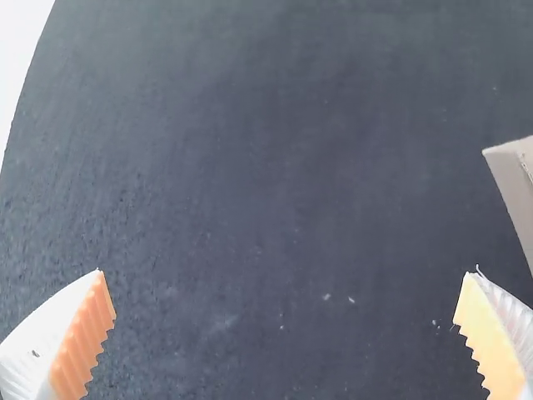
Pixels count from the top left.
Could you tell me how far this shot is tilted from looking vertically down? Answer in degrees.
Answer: 31
